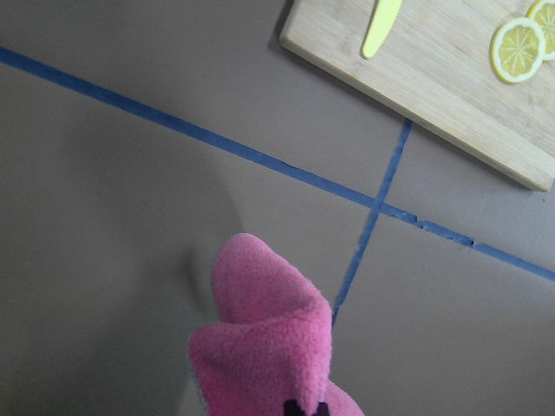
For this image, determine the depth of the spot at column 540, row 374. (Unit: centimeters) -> Approximately 49.3 centimeters.
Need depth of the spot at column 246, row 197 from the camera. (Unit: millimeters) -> Roughly 341 millimeters.
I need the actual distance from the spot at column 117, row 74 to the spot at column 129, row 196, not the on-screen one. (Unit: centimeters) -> Somewhere around 9.1 centimeters.
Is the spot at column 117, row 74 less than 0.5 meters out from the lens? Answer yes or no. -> yes
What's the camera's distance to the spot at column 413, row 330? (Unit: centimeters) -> I'd say 42.0 centimeters.
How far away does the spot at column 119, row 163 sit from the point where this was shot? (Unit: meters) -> That's 0.306 meters.
